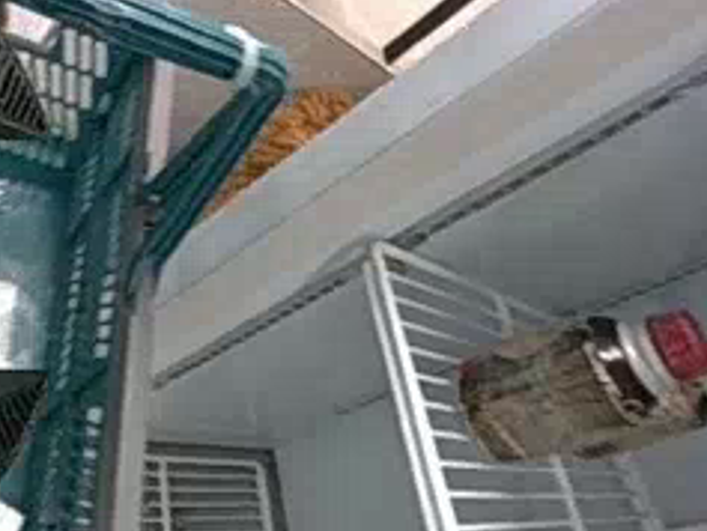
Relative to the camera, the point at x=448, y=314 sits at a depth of 0.509 meters.
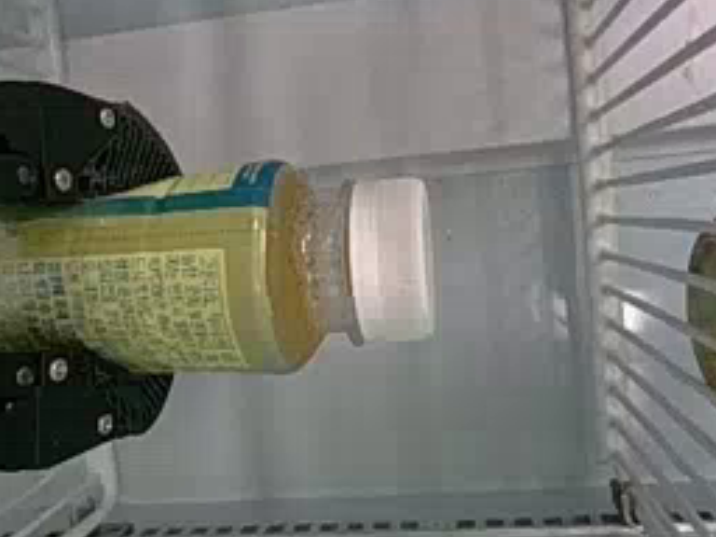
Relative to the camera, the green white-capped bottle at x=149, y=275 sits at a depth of 0.137 meters.
